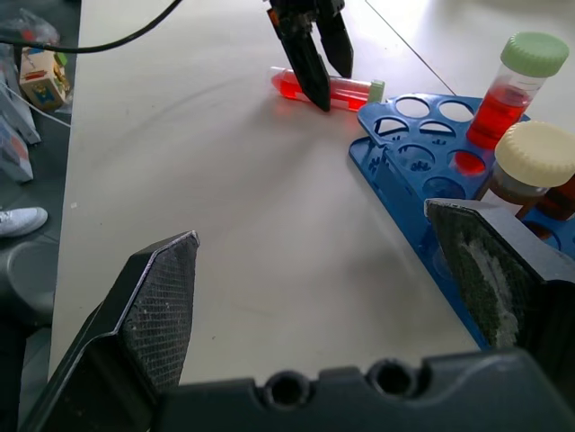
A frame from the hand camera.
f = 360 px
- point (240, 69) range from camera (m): 0.40
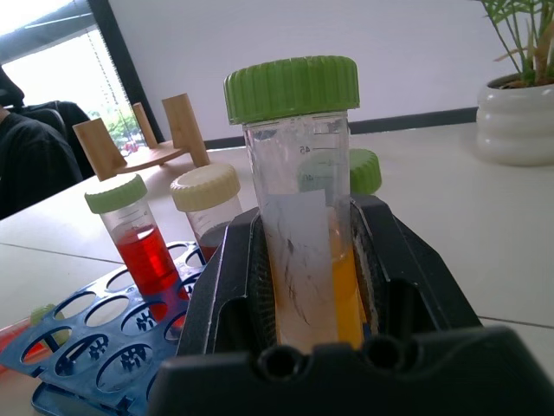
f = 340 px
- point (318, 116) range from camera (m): 0.08
